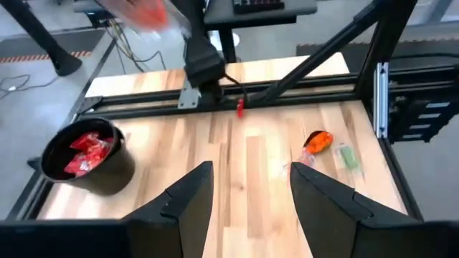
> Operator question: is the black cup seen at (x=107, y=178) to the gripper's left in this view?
Yes
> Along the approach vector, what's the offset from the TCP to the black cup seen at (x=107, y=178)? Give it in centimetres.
It's 29.0 centimetres.
